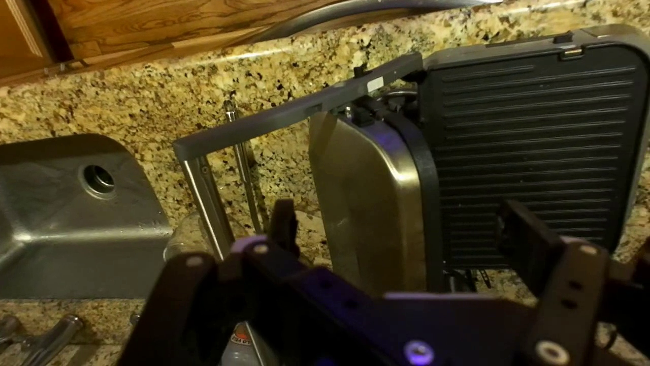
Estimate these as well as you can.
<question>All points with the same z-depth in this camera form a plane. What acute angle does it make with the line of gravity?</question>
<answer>Approx. 60 degrees</answer>
